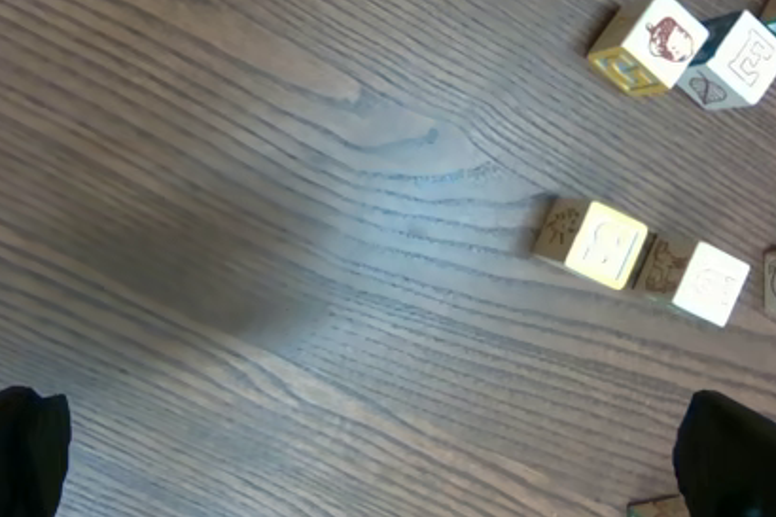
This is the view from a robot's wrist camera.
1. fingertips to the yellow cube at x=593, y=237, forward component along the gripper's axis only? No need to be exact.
16 cm.
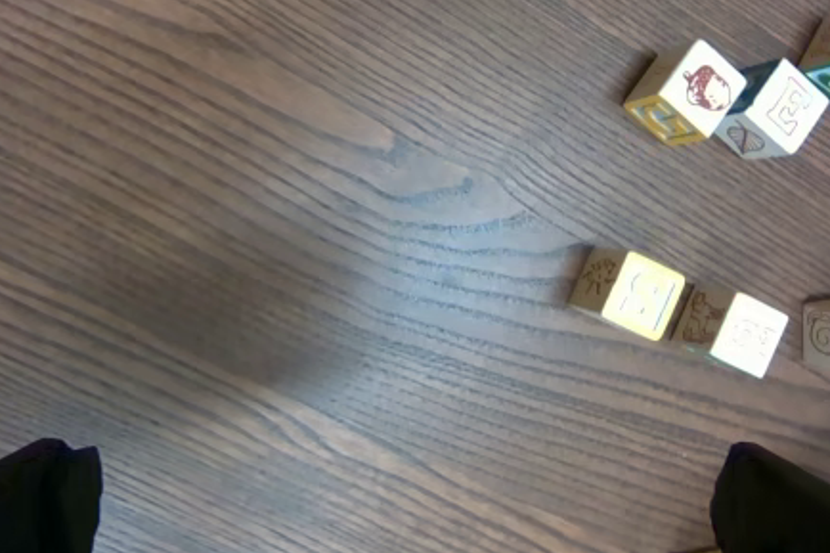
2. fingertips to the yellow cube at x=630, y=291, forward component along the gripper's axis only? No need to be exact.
16 cm.
